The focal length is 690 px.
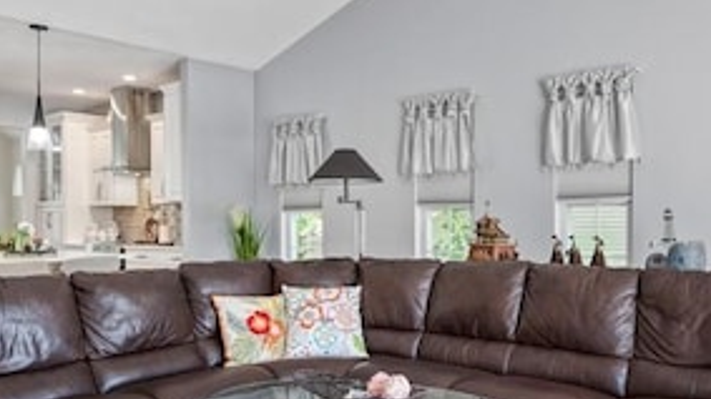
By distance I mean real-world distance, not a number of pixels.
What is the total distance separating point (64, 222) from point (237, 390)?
19.9 ft

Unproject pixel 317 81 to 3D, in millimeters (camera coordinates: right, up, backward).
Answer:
(-309, 1082, -6528)

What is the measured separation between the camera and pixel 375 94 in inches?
239

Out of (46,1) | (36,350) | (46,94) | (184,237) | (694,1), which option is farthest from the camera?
(46,94)

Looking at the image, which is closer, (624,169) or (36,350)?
(36,350)

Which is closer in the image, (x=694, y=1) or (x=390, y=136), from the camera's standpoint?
(x=694, y=1)

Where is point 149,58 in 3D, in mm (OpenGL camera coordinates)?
(-1809, 1256, -6556)

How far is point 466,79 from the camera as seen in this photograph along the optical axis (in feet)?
17.8

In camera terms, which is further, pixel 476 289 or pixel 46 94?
pixel 46 94

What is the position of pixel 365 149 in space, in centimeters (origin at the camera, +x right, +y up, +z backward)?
(12, 43, -613)

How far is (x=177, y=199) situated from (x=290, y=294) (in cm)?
321

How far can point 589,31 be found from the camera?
4733mm

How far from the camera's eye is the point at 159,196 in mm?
7525

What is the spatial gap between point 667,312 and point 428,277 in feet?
4.50

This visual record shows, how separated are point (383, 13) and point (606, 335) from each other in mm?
3738

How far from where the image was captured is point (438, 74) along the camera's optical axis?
18.4ft

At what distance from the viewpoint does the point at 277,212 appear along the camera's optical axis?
22.5 ft

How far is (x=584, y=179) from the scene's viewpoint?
475 cm

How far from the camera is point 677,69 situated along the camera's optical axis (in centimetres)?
431

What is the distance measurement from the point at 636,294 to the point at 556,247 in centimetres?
135

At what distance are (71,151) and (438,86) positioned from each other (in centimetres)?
470

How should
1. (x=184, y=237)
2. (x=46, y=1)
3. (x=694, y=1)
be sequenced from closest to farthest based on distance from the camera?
(x=694, y=1), (x=46, y=1), (x=184, y=237)

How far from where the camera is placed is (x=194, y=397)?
3113 mm
